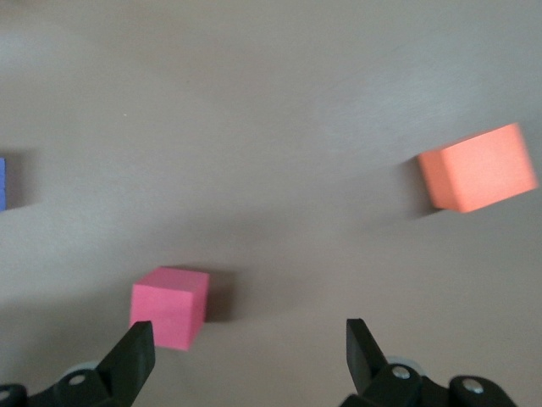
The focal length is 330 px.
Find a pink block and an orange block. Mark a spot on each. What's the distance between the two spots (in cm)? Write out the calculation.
Pink block: at (170, 296), depth ≈ 31.3 cm
Orange block: at (484, 169), depth ≈ 28.0 cm
Offset in the image plane ≈ 30.4 cm
Depth offset = 31.3 - 28.0 = 3.3 cm
Straight-line distance = √(offset in the image plane² + depth offset²) = √(30.4² + 3.3²) = 30.6 cm
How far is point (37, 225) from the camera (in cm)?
38.1
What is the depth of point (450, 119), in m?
0.334
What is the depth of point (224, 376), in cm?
37.9
